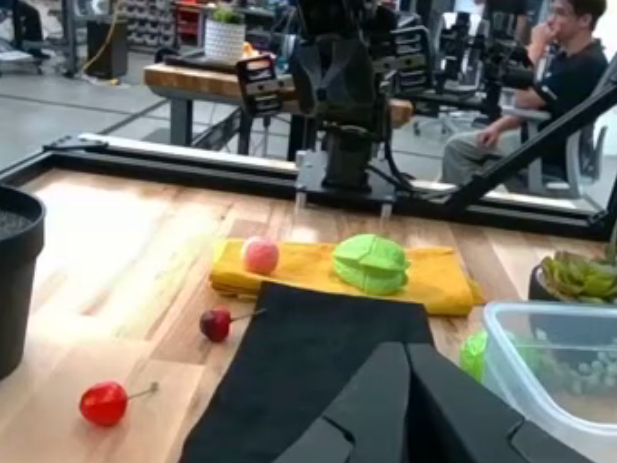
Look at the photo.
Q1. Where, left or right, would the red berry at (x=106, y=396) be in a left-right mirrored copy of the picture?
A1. right

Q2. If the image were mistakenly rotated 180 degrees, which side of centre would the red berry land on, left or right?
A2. right

